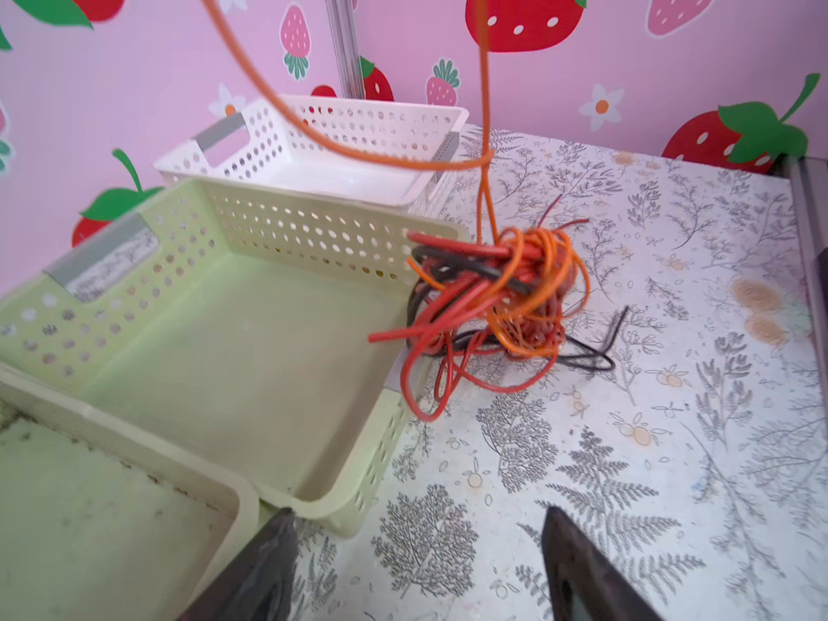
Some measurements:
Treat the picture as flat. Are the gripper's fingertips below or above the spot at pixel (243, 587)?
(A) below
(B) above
(B) above
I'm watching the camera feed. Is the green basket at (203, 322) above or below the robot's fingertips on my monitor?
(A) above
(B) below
(A) above
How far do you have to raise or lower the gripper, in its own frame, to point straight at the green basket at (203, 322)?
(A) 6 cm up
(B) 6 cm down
(B) 6 cm down
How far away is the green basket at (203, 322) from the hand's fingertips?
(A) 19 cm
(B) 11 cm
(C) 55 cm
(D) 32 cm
(D) 32 cm
